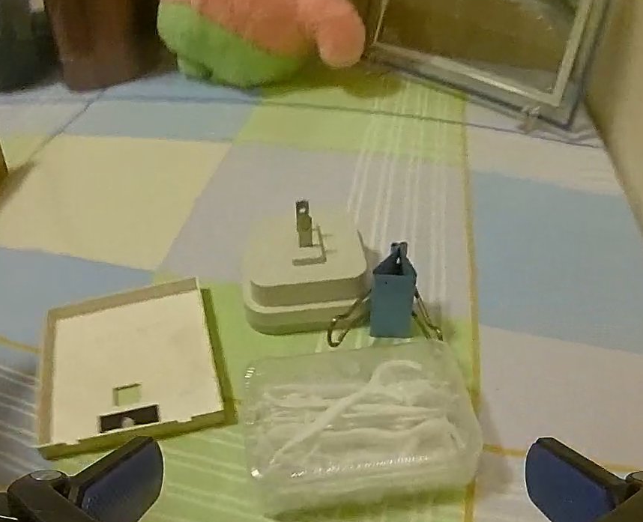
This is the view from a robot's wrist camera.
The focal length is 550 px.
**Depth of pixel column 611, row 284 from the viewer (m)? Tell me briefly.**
Pixel column 611, row 284 is at a depth of 0.283 m.

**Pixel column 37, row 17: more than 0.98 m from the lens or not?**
No

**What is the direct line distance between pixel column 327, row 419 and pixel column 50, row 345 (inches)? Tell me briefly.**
Between pixel column 327, row 419 and pixel column 50, row 345, the distance is 5.9 in.

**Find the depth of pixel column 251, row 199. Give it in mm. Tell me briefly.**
Measured from the camera, pixel column 251, row 199 is 346 mm away.

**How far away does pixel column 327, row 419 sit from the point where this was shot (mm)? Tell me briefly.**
Pixel column 327, row 419 appears at a camera distance of 193 mm.

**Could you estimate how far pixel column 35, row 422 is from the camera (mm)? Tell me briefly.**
From the lens, pixel column 35, row 422 is about 222 mm away.

